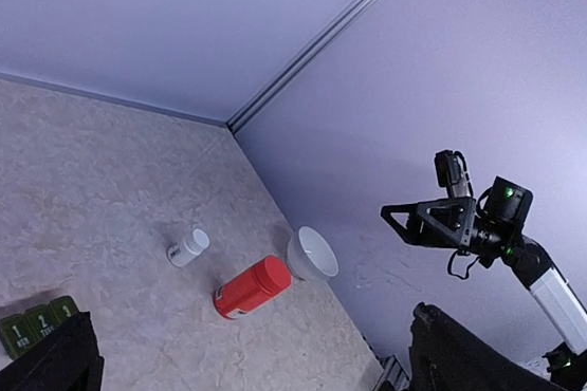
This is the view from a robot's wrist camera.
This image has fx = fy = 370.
1. If the left and right halves of the photo were swapped, would the small white bottle at 183,252 end up in the left half?
A) yes
B) no
B)
2. If this photo were flipped top-to-bottom, on which side would the small white bottle at 183,252 appear, right or left?
A) left
B) right
A)
